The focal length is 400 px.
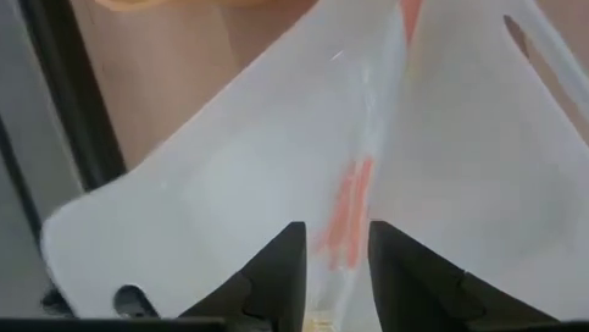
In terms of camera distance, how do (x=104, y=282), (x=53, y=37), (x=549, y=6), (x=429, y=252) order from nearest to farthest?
(x=429, y=252) → (x=549, y=6) → (x=104, y=282) → (x=53, y=37)

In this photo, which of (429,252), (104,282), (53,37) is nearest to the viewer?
(429,252)

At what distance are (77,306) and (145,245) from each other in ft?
0.125

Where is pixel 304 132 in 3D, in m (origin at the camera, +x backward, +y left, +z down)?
(-0.193, -0.005, -0.016)

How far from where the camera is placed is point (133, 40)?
22.6 cm

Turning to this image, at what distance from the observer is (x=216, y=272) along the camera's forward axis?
0.201 m

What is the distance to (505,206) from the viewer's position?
17.1 centimetres

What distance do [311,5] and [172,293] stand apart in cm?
15.2

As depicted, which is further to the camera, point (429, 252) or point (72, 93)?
point (72, 93)

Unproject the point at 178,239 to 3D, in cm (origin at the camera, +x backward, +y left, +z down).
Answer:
(-19.5, 5.7, 3.6)

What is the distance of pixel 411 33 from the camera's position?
0.169m

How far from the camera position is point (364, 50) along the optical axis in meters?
0.178

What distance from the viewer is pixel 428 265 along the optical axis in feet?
0.251

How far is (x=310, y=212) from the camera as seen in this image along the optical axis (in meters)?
0.193

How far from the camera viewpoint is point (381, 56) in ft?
0.577

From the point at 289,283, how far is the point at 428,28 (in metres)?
0.138

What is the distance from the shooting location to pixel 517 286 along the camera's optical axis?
0.172m

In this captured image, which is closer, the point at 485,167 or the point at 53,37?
the point at 485,167

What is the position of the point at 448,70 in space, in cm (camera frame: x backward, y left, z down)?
(-16.9, -6.7, -4.1)

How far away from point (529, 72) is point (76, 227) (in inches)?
7.97

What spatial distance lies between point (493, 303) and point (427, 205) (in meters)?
0.125

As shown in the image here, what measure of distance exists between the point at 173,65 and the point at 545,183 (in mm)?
193
